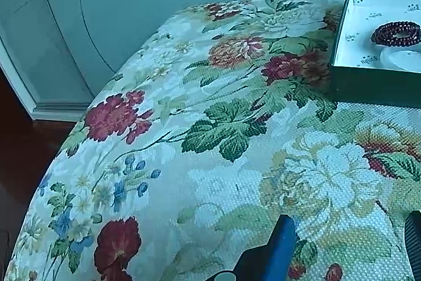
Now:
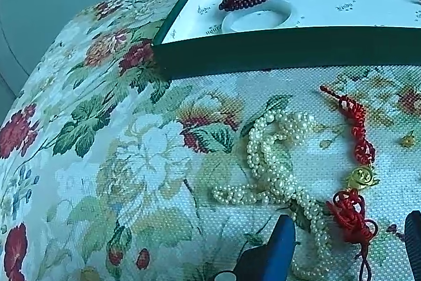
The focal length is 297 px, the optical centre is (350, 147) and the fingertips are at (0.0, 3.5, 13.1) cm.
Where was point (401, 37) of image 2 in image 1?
out of view
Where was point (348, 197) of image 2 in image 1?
out of view
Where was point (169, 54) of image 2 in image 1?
[346, 80]
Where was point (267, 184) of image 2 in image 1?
out of view
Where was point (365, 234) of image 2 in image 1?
out of view
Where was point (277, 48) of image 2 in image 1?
out of view
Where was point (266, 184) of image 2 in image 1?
out of view
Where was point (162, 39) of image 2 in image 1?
[333, 61]
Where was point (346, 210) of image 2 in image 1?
out of view
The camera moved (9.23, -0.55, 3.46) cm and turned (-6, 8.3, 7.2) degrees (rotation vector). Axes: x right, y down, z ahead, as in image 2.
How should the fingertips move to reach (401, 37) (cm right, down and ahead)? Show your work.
Same point in image 1: out of view, so can't triangulate
Estimated depth ~ 19.9 cm
Right of the camera ~ 3.6 cm
Down from the camera ~ -7.8 cm
Offset = (right, down, depth) - fingertips = (3.6, -7.8, 19.9) - (0.0, 3.5, 13.1) = (3.6, -11.3, 6.8) cm
If I closed now, would that point be between the fingertips? no
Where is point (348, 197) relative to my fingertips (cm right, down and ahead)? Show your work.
Same point in image 1: out of view, so can't triangulate
Estimated depth ~ 14.8 cm
Right of the camera = (x - centre x) * depth / focal length = (348 - 350) * 14.8 / 297 = -0.1 cm
Down from the camera = (y - centre y) * depth / focal length = (197 - 147) * 14.8 / 297 = 2.5 cm
Offset = (right, down, depth) - fingertips = (-0.1, 2.5, 14.8) - (0.0, 3.5, 13.1) = (-0.1, -1.0, 1.7) cm
If I closed now, would that point be between the fingertips? no
